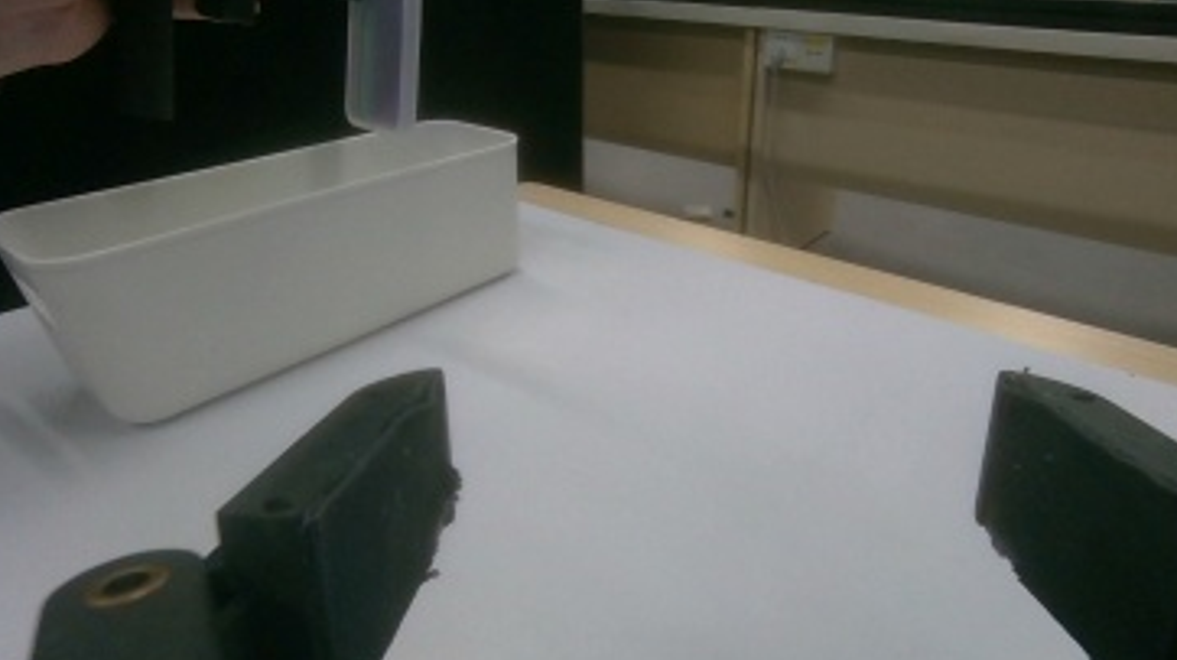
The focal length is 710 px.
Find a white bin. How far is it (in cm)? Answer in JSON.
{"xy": [199, 274], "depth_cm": 34.0}
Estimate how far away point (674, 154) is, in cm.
202.4
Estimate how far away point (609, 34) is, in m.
1.934
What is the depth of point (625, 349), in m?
0.425
